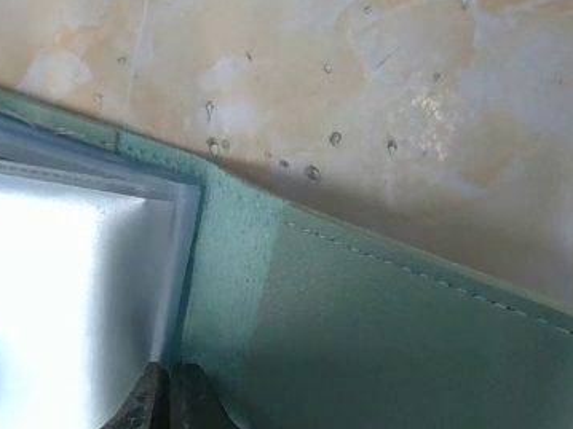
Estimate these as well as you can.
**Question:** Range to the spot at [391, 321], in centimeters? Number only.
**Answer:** 11.9

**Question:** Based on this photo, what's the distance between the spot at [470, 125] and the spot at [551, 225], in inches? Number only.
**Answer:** 0.8

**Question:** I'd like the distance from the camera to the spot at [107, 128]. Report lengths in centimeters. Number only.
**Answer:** 14.7

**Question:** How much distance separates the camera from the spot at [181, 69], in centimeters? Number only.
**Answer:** 13.9

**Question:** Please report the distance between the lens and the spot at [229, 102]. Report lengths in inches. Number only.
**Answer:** 5.3

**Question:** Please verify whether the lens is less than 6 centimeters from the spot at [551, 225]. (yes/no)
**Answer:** No

